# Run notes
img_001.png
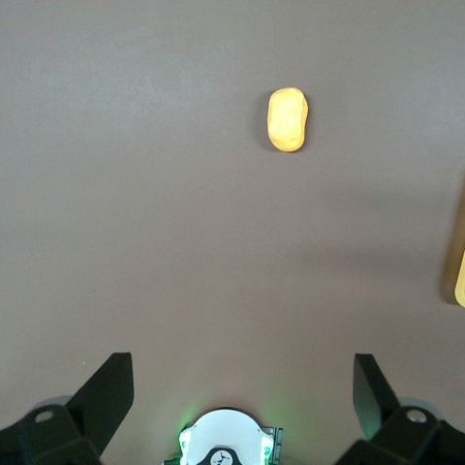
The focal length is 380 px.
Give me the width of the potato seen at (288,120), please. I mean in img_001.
Something like 2.3 in.
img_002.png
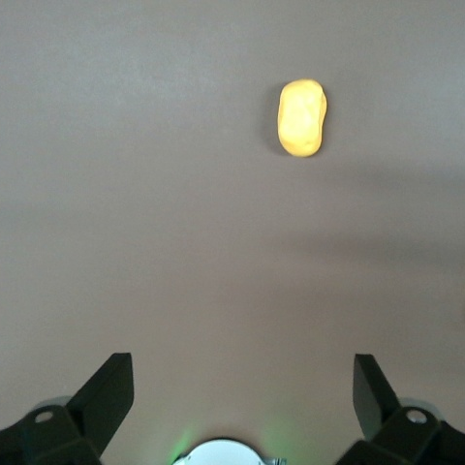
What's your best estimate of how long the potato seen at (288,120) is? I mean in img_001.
Roughly 3.6 in.
